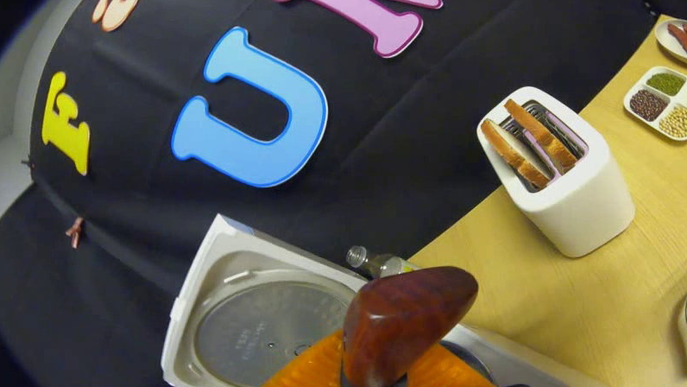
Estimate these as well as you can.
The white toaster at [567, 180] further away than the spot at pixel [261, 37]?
no
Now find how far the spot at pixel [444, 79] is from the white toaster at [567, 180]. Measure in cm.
Roughly 32.4 cm.
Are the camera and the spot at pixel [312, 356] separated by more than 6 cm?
yes
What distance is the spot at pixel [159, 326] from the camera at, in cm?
72.5 cm, roughly.
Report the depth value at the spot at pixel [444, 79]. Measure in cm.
Roughly 43.3 cm from the viewpoint.
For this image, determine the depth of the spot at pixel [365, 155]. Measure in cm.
The spot at pixel [365, 155] sits about 51.7 cm away.
